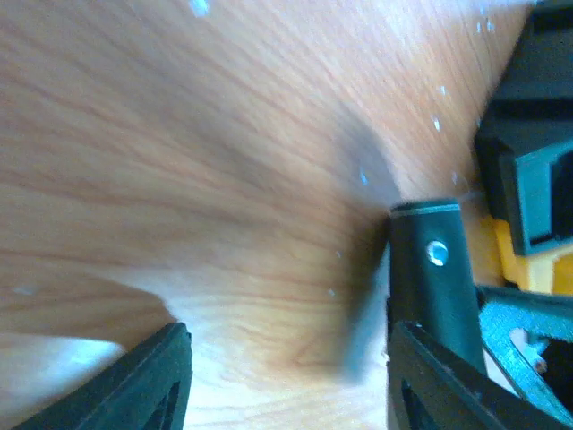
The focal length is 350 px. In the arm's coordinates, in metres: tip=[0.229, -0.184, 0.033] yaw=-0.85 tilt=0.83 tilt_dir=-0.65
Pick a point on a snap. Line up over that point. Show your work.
Snap: at (432, 269)
Spot straight below the gripper: (235, 313)
Error right in the picture ≈ 0.057 m
Error up in the picture ≈ 0.007 m
Picture right, in the arm's axes = (cos(yaw), sin(yaw)) = (cos(-0.85), sin(-0.85)) = (0.660, -0.751)
Picture up, in the arm's axes = (-sin(yaw), cos(yaw)) = (0.751, 0.660)
Move = error right × picture right + error up × picture up = 0.057 × (0.660, -0.751) + 0.007 × (0.751, 0.660) = (0.043, -0.038) m
Target = tip + move = (0.229, -0.184) + (0.043, -0.038) = (0.272, -0.222) m
Length of the move = √(0.043² + (-0.038)²) = 0.057 m
Lined up before the move (within 0.02 m)? 0.057 ≥ 0.02, so no
